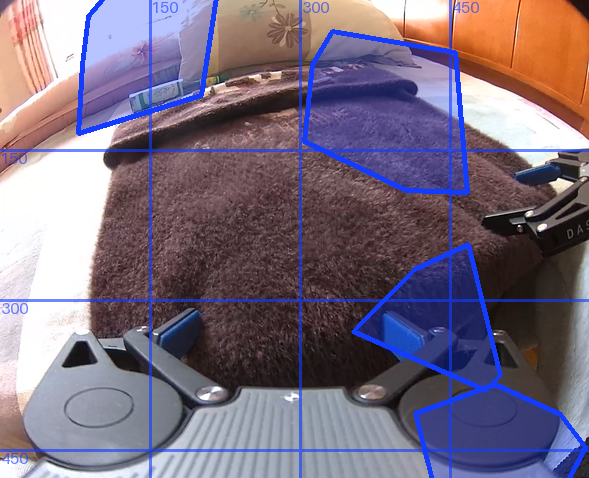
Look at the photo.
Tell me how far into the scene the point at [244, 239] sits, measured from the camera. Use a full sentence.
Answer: The camera is separated from the point at [244, 239] by 0.175m.
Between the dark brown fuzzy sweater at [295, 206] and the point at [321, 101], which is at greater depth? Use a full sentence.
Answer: Between the dark brown fuzzy sweater at [295, 206] and the point at [321, 101], the one lying at greater depth is the point at [321, 101].
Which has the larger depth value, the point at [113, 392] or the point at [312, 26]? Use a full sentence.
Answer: For the point at [113, 392] versus the point at [312, 26], the deeper object is the point at [312, 26].
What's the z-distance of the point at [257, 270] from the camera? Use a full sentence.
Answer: Along the camera's viewing axis, the point at [257, 270] is 0.158m out.
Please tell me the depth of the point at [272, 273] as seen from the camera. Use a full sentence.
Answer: Relative to the camera, the point at [272, 273] sits at a depth of 0.156m.
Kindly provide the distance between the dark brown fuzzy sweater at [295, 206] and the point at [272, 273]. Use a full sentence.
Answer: The distance from the dark brown fuzzy sweater at [295, 206] to the point at [272, 273] is 0.058m.
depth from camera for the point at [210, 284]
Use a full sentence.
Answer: From where the picture was taken, the point at [210, 284] is about 0.155m away.
